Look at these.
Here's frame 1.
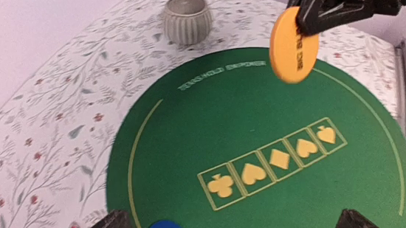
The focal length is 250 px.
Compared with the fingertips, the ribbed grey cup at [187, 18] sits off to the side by 3.3 in left.
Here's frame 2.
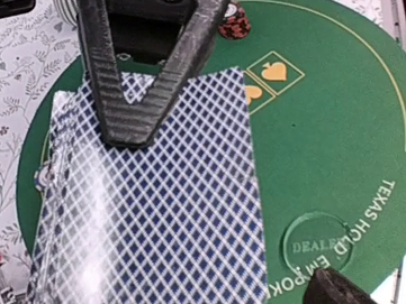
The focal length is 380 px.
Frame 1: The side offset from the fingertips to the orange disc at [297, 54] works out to 1.5 in right.
